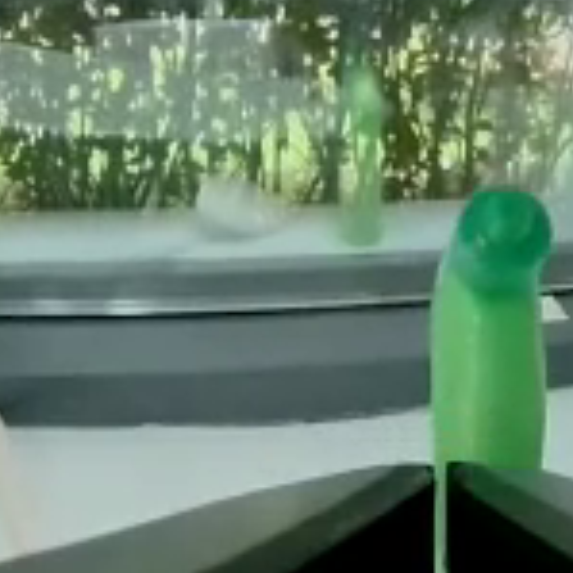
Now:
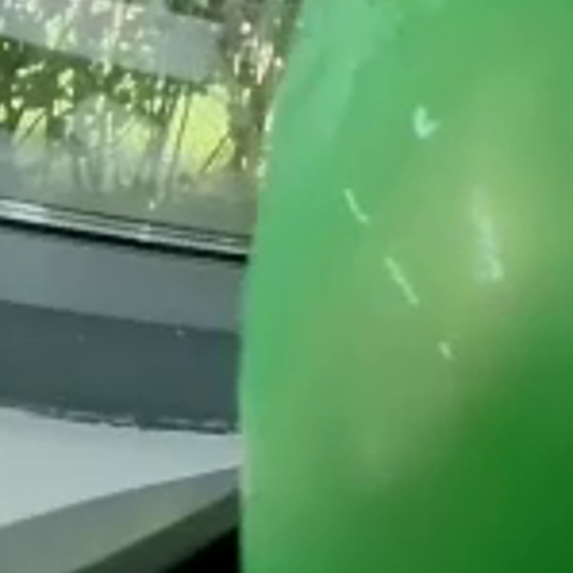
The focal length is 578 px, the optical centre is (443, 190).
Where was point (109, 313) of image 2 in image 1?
[287, 364]
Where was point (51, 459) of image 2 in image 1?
[272, 446]
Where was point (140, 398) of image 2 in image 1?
[311, 404]
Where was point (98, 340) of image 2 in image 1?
[284, 379]
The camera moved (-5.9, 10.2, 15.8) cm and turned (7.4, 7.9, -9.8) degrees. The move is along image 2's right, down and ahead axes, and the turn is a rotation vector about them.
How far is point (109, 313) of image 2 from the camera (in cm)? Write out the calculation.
In image 1: (287, 364)
Lens distortion: too large to triangulate
Depth ~ 20.5 cm
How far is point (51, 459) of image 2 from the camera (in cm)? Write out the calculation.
In image 1: (272, 446)
Lens distortion: too large to triangulate
Depth ~ 18.2 cm
